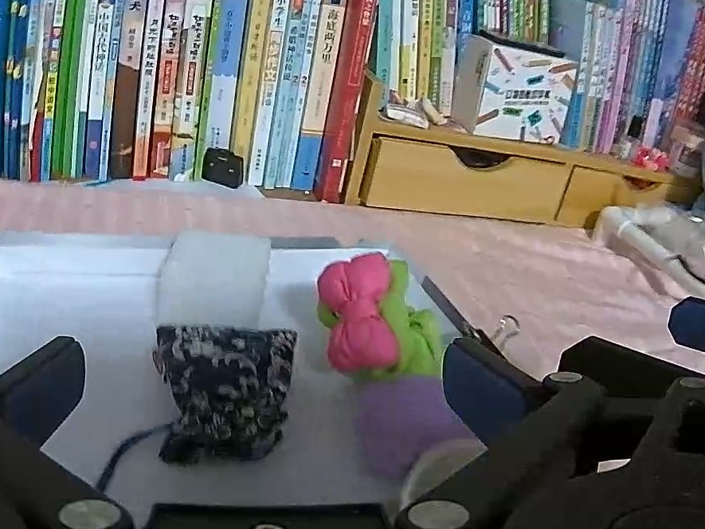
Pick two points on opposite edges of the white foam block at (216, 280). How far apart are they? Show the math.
True size ≈ 6.3 cm
Edges: (159, 276), (266, 285)
Apparent size = √((266 − 159)² + (285 − 276)²) = 107 px
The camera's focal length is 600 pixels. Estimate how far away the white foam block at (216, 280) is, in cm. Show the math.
Depth = focal length × true size / apparent size = 600 × 6.3 / 107 = 35.3 cm
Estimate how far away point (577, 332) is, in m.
0.428
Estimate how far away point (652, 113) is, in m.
0.642
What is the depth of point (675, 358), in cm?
40.5
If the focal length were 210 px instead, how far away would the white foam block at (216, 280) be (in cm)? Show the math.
Depth = focal length × true size / apparent size = 210 × 6.3 / 107 = 12.4 cm
